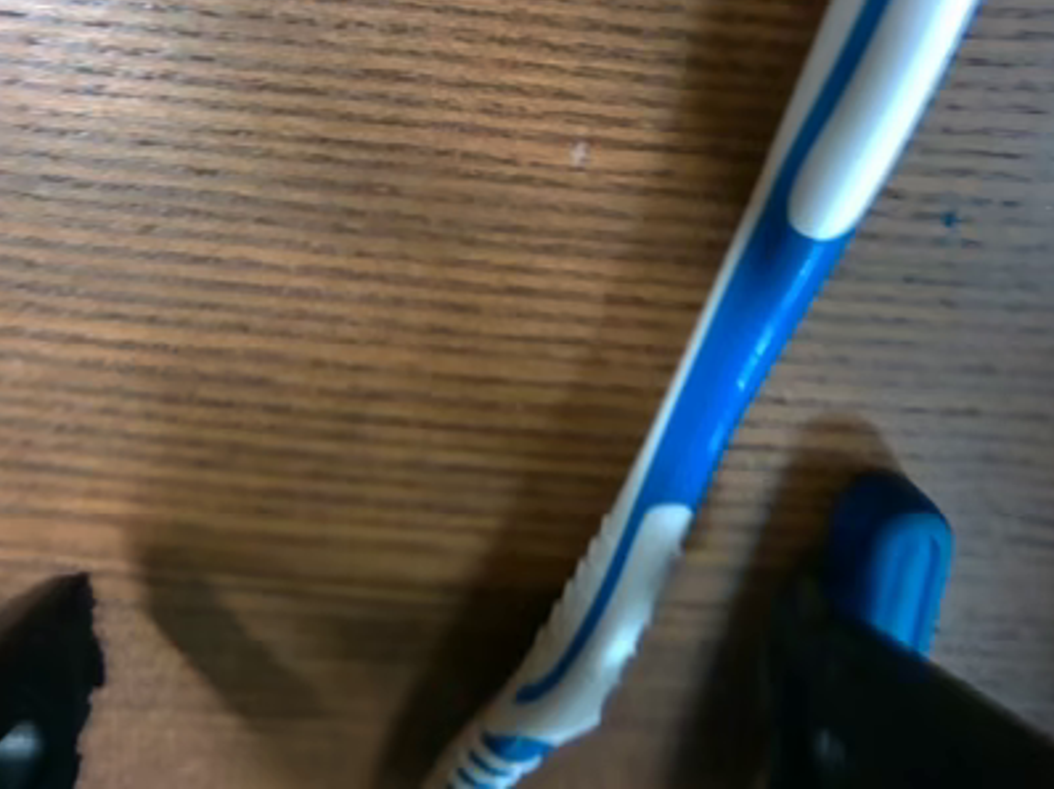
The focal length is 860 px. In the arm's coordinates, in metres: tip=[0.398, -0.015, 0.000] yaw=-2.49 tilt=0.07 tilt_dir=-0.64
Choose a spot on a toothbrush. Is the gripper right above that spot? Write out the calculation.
Toothbrush: pixel (777, 287)
Going straight down, the gripper lands at: (430, 546)
Offset right in the picture ≈ 0.034 m
Offset up in the picture ≈ 0.038 m
Picture right, in the arm's axes = (cos(yaw), sin(yaw)) = (cos(-2.49), sin(-2.49)) = (-0.795, -0.606)
Picture up, in the arm's axes = (-sin(yaw), cos(yaw)) = (0.606, -0.795)
Move = offset right * picture right + offset up * picture up = 0.034 * (-0.795, -0.606) + 0.038 * (0.606, -0.795) = (-0.004, -0.051) m
Goal = tip + move = (0.398, -0.015) + (-0.004, -0.051) = (0.394, -0.066) m
Length of the move = sqrt((-0.004)^2 + (-0.051)^2) = 0.051 m
Lined up (within 0.02 m)? 0.051 >= 0.02, so no
